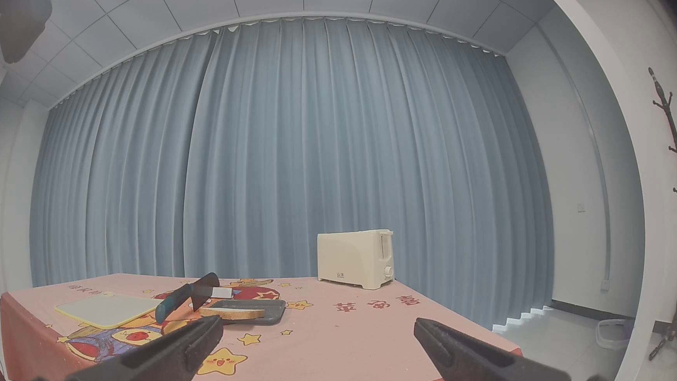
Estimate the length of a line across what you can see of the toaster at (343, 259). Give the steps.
True span: about 23.4 cm
Edge pixels: (317, 260), (392, 259)
Span in pixels = sqrt((392 - 317)^2 + (260 - 259)^2) = 75 px
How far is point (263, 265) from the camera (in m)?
1.196
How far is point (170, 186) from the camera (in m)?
1.187
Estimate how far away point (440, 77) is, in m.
1.328
